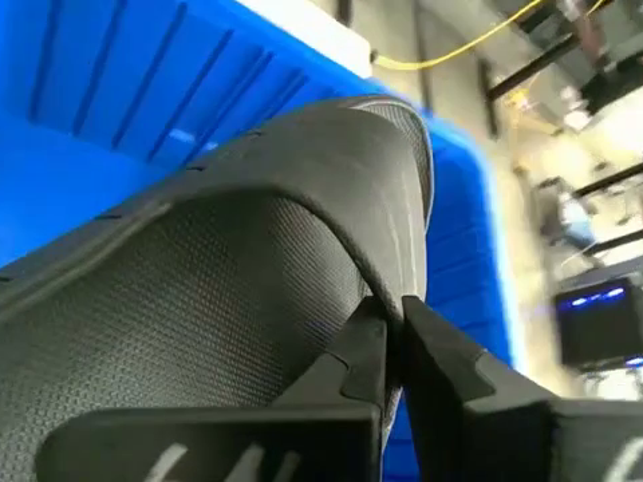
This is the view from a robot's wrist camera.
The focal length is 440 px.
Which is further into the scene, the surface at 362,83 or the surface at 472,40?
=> the surface at 472,40
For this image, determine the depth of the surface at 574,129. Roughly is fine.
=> 14 feet
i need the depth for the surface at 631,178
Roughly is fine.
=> 10 feet
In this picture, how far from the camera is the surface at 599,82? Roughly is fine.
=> 14 feet
